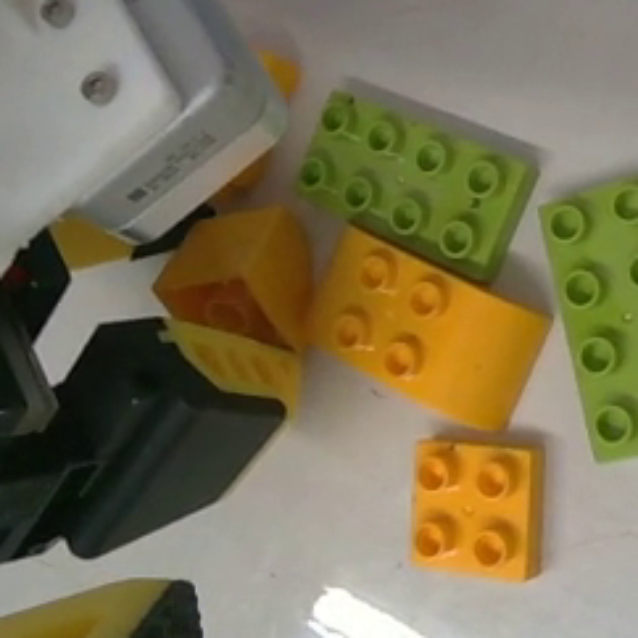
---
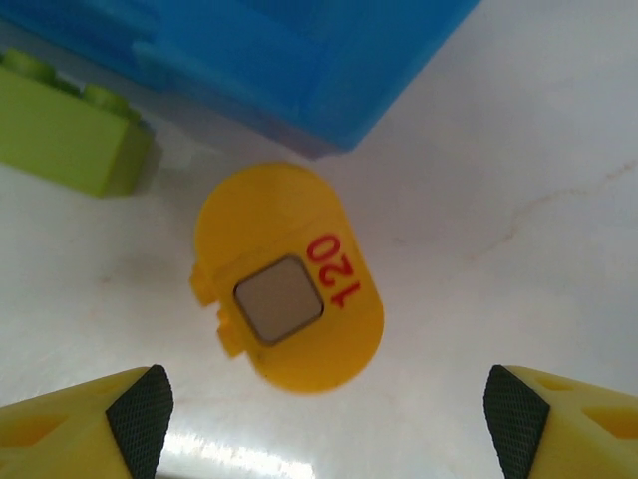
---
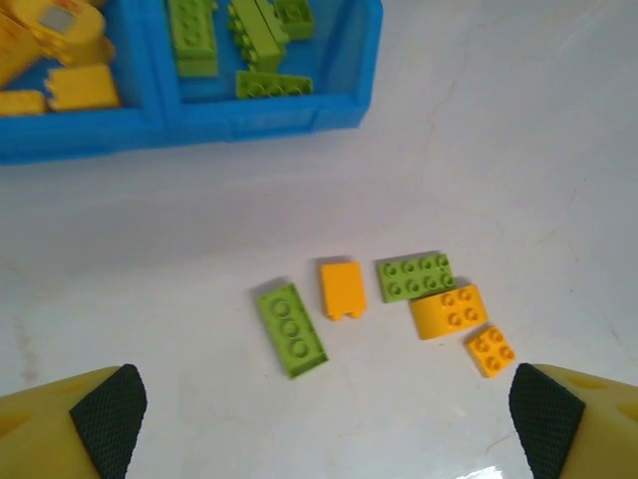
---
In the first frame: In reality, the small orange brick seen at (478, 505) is 33mm wide.
